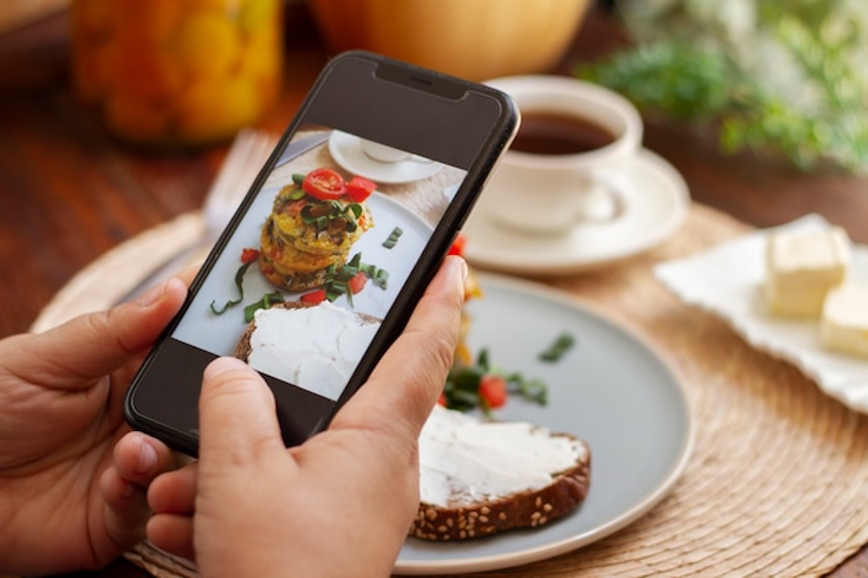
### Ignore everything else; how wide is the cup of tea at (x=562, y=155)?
88 millimeters

